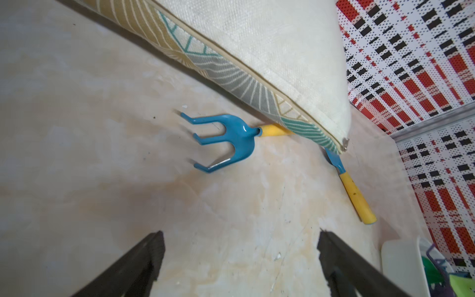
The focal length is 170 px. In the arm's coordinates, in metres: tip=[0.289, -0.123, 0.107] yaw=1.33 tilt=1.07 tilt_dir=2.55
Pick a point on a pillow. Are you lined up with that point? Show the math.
Pillow: at (282, 51)
Where the gripper would land if it went straight down: (188, 242)
Offset right in the image ≈ 0.030 m
Offset up in the image ≈ 0.147 m
Image right, in the arm's axes = (cos(yaw), sin(yaw)) = (cos(1.33), sin(1.33)) = (0.238, 0.971)
Image up, in the arm's axes = (-sin(yaw), cos(yaw)) = (-0.971, 0.238)
Move = offset right · image right + offset up · image up = 0.030 · (0.238, 0.971) + 0.147 · (-0.971, 0.238) = (-0.136, 0.064) m
Goal = tip + move = (0.289, -0.123) + (-0.136, 0.064) = (0.153, -0.059) m
Distance to move = √((-0.136)² + 0.064²) = 0.150 m
Lined up (within 0.02 m)? 0.150 ≥ 0.02, so no
